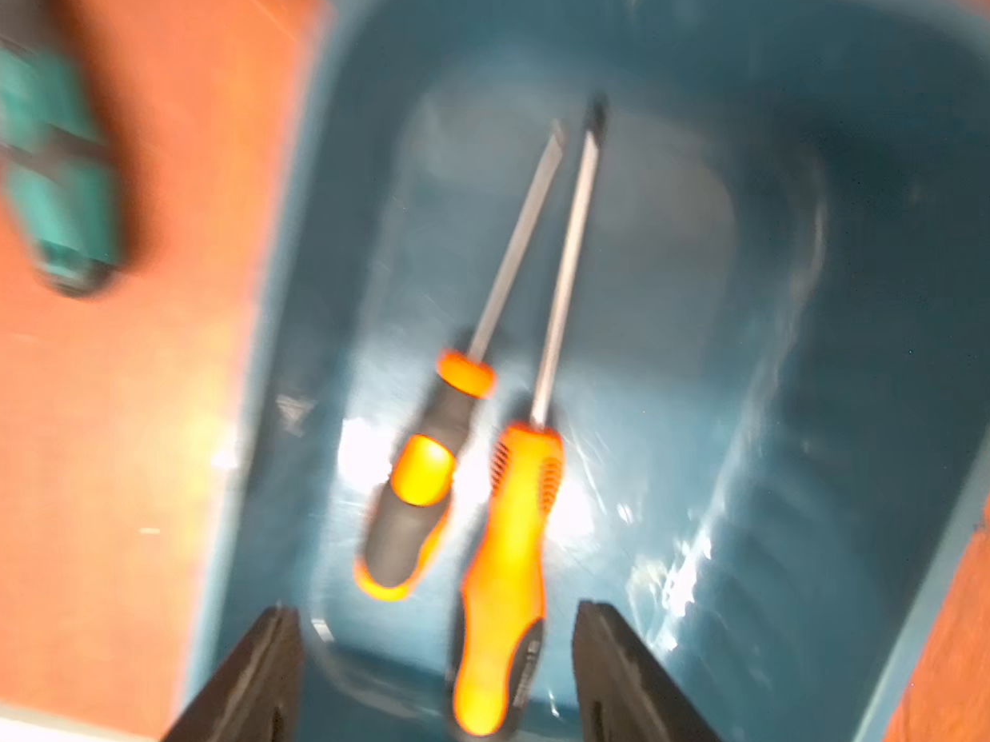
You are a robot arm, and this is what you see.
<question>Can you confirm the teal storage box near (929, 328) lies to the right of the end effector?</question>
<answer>Yes.</answer>
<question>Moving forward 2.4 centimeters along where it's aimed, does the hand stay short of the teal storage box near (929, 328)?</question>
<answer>Yes.</answer>
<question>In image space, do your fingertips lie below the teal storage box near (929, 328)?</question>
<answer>Yes.</answer>
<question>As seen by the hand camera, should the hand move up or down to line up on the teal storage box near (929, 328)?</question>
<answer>up</answer>
